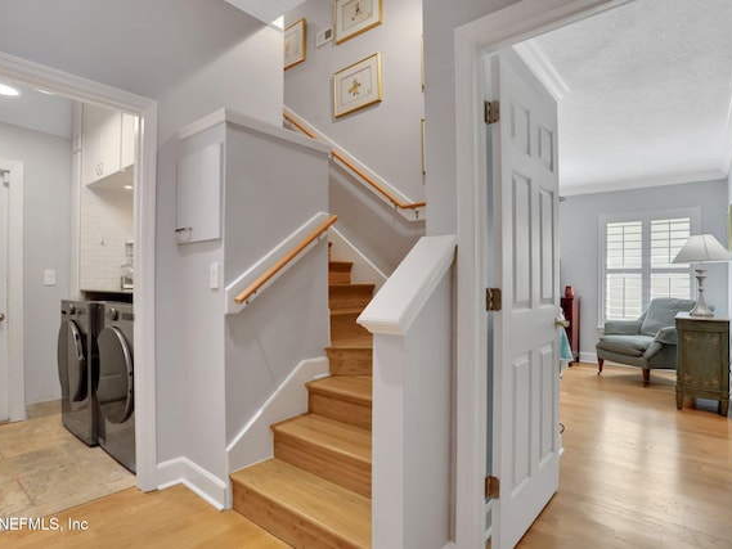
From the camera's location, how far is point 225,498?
2.11m

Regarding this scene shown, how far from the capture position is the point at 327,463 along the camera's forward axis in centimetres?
206

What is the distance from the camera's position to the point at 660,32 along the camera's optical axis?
8.09ft

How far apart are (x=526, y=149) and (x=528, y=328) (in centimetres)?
83

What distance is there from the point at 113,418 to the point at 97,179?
1.99 meters

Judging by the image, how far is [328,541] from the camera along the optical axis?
1.69m

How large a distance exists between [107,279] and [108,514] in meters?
2.40

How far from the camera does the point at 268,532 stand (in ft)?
6.31

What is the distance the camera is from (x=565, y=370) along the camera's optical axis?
5.69 metres

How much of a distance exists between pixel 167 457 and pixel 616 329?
17.9 ft

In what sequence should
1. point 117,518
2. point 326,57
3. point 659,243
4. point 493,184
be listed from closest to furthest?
point 493,184, point 117,518, point 326,57, point 659,243

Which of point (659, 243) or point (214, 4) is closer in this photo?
point (214, 4)

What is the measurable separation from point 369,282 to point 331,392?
4.91 feet

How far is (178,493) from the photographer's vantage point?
7.46ft

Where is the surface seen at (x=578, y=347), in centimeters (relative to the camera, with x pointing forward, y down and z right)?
(626, 107, 311)

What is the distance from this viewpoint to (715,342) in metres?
3.75

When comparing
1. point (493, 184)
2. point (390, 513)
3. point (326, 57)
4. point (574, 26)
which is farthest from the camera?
point (326, 57)

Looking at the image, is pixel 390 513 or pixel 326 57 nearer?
pixel 390 513

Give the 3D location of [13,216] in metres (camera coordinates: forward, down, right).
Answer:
(3.42, -0.48, -2.90)

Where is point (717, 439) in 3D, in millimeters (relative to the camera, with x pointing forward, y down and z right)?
(3163, 1212, 2583)

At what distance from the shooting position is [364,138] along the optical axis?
382 cm

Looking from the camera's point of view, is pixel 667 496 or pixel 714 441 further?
pixel 714 441

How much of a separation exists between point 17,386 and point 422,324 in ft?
11.9
